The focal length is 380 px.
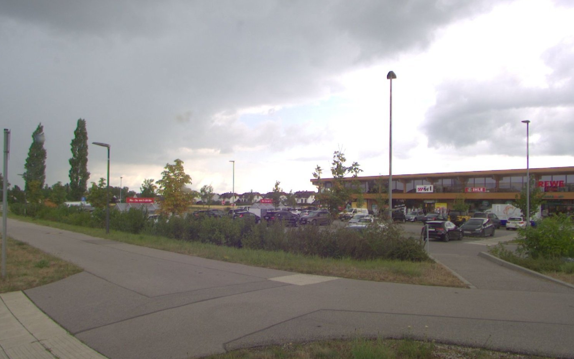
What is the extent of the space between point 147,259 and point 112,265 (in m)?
1.15

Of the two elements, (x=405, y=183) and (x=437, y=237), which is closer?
(x=437, y=237)

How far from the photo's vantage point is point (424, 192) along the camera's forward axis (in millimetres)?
66945

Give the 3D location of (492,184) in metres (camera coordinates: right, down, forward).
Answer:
(35.98, 0.85, 67.19)

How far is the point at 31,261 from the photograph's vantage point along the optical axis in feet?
26.9

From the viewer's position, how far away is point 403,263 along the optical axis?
29.7ft

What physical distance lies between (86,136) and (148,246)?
229 feet

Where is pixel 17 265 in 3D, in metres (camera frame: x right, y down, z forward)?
(-5.74, 1.76, 7.78)

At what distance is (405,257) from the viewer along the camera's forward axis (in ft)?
33.2

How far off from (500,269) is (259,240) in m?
8.63

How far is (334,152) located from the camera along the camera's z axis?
15.3 meters

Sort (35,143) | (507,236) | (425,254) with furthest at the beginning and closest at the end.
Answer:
(35,143), (507,236), (425,254)

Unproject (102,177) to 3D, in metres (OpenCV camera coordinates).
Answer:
(-17.41, -0.23, 34.91)

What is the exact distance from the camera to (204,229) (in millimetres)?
17008

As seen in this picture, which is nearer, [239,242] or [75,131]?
[239,242]

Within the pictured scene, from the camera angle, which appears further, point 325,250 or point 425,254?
point 325,250

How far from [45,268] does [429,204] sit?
67.2m

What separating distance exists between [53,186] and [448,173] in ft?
208

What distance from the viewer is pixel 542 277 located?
26.2 ft

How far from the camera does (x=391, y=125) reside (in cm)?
1733

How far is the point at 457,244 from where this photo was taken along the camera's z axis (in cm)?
2538

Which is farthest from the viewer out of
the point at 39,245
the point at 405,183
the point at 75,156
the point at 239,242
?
the point at 405,183

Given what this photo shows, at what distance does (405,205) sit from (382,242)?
63.0 m
